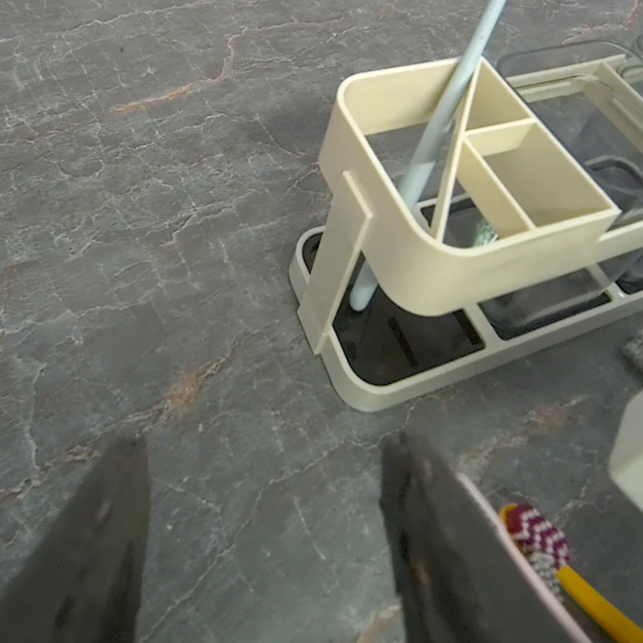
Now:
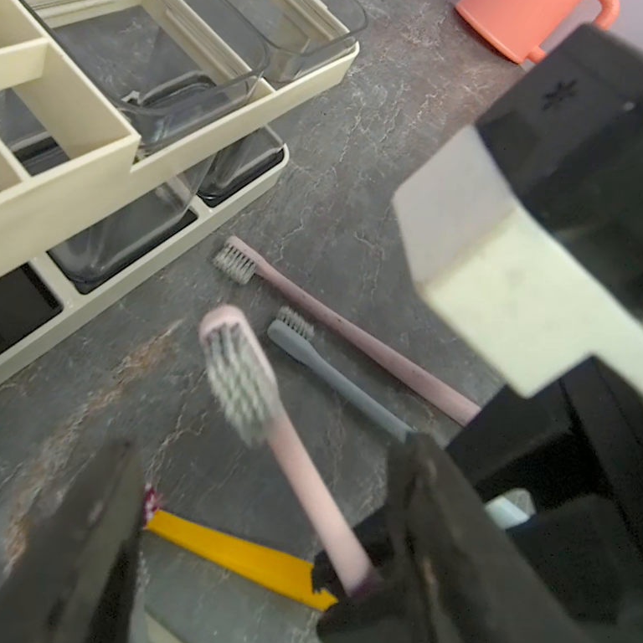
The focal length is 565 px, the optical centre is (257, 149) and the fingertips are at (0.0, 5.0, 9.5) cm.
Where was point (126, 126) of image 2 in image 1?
[606, 200]
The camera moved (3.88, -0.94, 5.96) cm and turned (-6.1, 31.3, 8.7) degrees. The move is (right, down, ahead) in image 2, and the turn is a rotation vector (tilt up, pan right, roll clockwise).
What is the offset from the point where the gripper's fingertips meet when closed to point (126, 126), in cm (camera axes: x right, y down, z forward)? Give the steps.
In image 1: (606, 200)
Lens distortion: small
With the camera's turn undone = (606, 200) rotated by (6.1, -31.3, -8.7) degrees = (260, 112)
Disparity in x = 260 - 126 = 134 px
Pixels from centre = 260 - 257 = 3 px
Depth = (focal length * move right - pixels from centre * move ahead) / disparity = (565 * 3.88 - 3 * 5.96) / 134 = (2192.2 - 17.88) / 134 = 2174.32 / 134 = 16.2 cm
Right of the camera = (x - centre x) * depth / focal length = (126 - 257) * 16.2 / 565 = -3.8 cm
Down from the camera = (y - centre y) * depth / focal length = (126 - 149) * 16.2 / 565 = -0.7 cm
Offset = (right, down, depth) - fingertips = (-3.8, -0.7, 16.2) - (0.0, 5.0, 9.5) = (-3.8, -5.7, 6.7) cm
If I closed now, would that point be between the fingertips? no
